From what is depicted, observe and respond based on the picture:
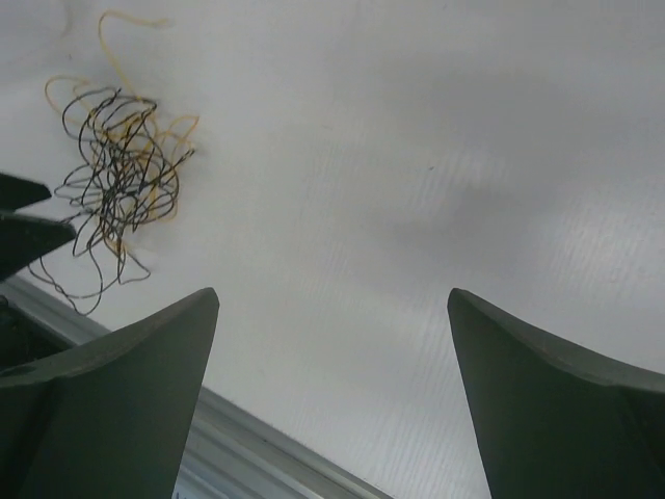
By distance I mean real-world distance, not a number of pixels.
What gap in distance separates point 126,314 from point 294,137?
272 millimetres

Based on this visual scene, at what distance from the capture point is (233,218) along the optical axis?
0.35m

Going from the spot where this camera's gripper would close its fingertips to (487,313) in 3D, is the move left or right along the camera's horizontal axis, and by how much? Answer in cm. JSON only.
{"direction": "right", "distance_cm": 4.5}

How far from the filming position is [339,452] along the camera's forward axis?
0.35 meters

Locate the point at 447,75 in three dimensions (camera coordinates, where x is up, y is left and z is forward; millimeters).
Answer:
(116, -75, 266)

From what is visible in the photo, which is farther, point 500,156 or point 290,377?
point 290,377

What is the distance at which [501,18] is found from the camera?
24.8cm

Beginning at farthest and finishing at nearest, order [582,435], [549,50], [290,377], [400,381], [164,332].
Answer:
[290,377]
[400,381]
[549,50]
[164,332]
[582,435]

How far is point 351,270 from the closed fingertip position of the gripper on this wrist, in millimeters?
169

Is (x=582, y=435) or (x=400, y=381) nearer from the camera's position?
(x=582, y=435)

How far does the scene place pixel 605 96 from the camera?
0.767ft

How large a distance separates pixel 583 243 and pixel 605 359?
199 mm

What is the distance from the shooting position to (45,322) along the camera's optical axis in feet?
1.61

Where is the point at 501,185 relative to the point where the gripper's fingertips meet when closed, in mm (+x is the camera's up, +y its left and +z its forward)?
(61, -112, 115)

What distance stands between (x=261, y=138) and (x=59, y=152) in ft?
0.84

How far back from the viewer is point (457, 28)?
0.848ft

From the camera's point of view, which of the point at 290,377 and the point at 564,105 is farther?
the point at 290,377

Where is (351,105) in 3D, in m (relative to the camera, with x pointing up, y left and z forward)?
(0.106, -0.014, 0.295)

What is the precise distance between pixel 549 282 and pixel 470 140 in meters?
0.11

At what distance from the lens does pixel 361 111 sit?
292 millimetres

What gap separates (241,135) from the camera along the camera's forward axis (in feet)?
1.10

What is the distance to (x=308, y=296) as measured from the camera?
0.34 meters

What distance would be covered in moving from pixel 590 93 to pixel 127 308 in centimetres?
44.6

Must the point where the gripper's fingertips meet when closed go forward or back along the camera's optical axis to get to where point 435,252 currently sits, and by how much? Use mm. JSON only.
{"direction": "forward", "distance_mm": 140}

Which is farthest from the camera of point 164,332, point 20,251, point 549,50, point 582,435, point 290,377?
point 290,377

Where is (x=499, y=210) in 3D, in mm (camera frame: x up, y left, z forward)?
(27, -110, 267)

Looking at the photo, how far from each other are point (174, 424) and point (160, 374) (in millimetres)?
18
